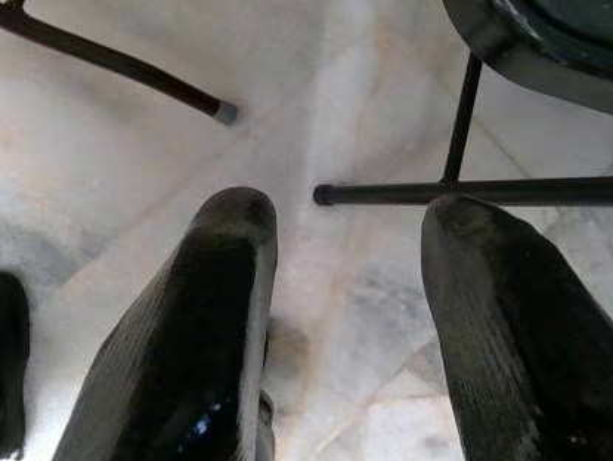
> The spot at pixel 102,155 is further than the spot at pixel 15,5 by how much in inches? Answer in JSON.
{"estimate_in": 5.7}
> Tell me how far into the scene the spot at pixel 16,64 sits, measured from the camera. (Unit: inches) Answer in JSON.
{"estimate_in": 26.5}
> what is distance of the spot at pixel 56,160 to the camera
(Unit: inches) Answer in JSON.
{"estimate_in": 26.3}
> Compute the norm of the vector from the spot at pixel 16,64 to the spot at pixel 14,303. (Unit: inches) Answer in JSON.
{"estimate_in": 10.6}
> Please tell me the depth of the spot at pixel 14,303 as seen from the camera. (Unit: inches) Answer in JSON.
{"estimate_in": 25.3}
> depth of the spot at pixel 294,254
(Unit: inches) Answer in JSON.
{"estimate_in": 26.9}
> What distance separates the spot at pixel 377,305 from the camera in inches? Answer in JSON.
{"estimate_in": 27.1}
